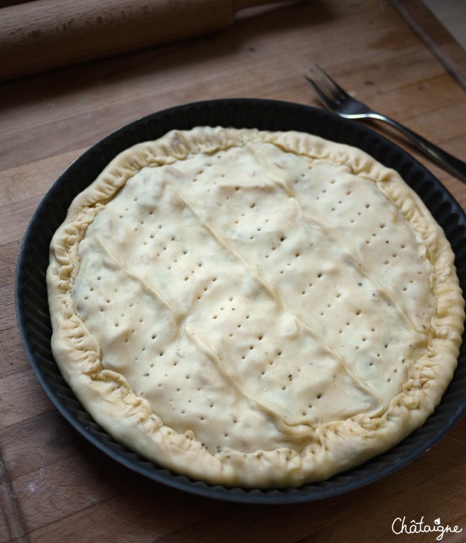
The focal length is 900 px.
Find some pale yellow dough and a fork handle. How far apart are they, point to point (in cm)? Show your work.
Pale yellow dough: at (254, 304), depth ≈ 57.2 cm
Fork handle: at (429, 148), depth ≈ 67.6 cm
Difference across the image ≈ 17.6 cm
Depth difference = 67.6 − 57.2 = 10.4 cm
Straight-line distance = √(difference across the image² + depth difference²) = √(17.6² + 10.4²) = 20.4 cm
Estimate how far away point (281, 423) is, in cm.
53.5
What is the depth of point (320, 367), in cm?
55.5
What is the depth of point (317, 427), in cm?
54.0
